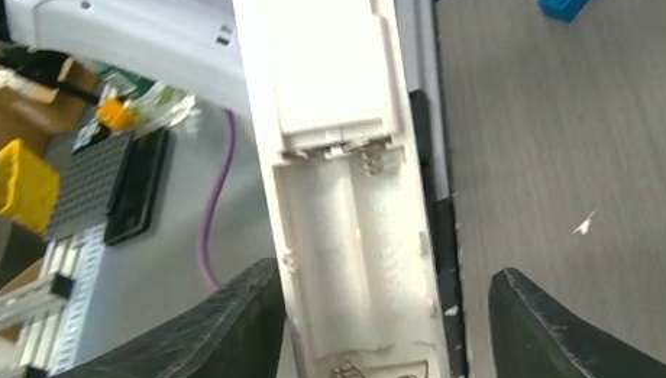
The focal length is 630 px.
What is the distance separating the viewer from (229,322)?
10.3 centimetres

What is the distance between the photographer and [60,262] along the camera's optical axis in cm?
84.0

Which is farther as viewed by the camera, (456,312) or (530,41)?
(530,41)

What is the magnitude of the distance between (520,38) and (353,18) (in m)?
0.50

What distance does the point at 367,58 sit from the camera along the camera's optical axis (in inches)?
4.40

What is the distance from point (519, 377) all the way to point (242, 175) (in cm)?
62.0

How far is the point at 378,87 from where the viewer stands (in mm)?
112

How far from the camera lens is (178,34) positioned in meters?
0.41

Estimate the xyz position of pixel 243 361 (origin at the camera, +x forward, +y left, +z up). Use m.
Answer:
(0.112, 0.015, -0.030)

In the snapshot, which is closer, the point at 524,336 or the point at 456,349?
the point at 524,336

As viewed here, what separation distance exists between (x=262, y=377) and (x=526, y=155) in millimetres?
417

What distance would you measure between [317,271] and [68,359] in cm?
68.9

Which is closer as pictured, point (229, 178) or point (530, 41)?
point (530, 41)

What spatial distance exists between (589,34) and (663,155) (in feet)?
0.48

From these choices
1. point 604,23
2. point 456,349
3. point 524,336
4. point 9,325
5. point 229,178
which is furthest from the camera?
point 9,325

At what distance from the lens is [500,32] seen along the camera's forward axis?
0.59m

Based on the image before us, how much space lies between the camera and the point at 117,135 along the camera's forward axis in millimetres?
899

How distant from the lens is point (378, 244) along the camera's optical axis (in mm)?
122

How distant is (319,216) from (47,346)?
744 mm

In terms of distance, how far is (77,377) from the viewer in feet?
0.27

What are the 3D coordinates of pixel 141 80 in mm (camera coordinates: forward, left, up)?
(812, 236, 135)

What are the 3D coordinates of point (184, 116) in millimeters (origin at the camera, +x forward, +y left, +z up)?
(854, 192, 95)

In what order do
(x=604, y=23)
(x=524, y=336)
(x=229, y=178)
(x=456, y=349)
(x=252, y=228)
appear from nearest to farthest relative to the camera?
(x=524, y=336) < (x=456, y=349) < (x=604, y=23) < (x=252, y=228) < (x=229, y=178)
